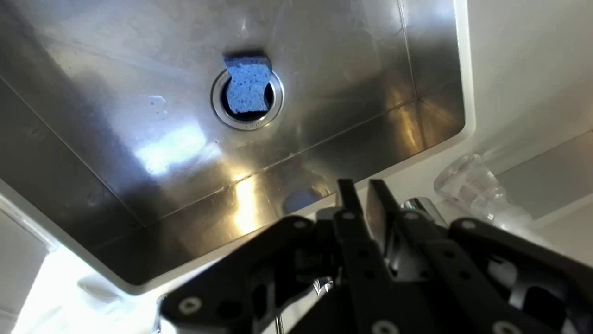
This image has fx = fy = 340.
Prompt: Is the drain located at x=278, y=95 or is point x=259, y=254 the farther one from the camera?
Response: The drain located at x=278, y=95.

Prompt: Distance between the drain located at x=278, y=95 and point x=477, y=55 please
A rough figure will do. Say it as you would aloud.
Response: Twelve inches.

Prompt: how far away is the blue sponge located at x=248, y=88 from the camera in this shot
A rough figure will do. Say it as you would aloud.
Response: Twenty-two inches.

Prompt: How far away from the viewer does the sink located at x=324, y=65 sit? A rough figure will do. Say it as you would aloud.
Response: Twenty-two inches.

Prompt: Has point x=328, y=157 got more than 34 inches of space between it and the camera?
Response: No.

Prompt: Find which of point x=303, y=35 and point x=339, y=209 lies farther from the camera.
Response: Point x=303, y=35.

Prompt: Which has the larger depth value, point x=351, y=69 or point x=477, y=55?
Response: Point x=351, y=69.

